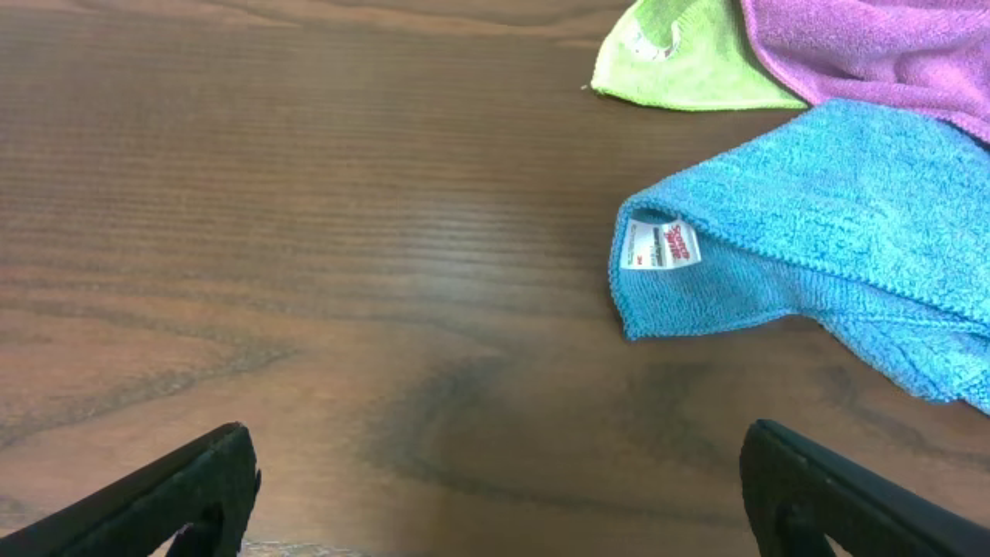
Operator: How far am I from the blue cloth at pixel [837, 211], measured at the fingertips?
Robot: ~18 cm
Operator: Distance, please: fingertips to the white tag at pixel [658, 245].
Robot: ~14 cm
